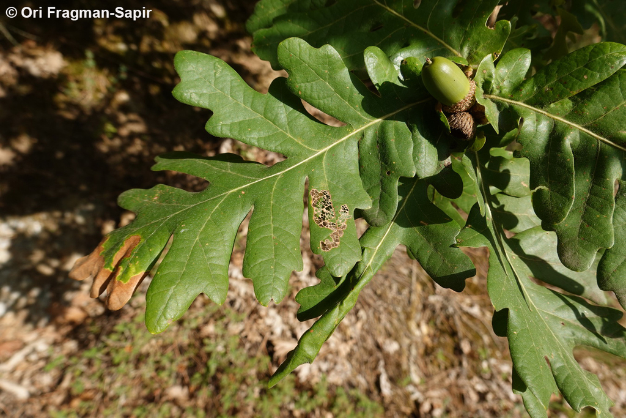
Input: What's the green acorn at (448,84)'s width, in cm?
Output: 1.2 centimeters
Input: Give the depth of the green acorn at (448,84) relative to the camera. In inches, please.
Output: 5.4 inches
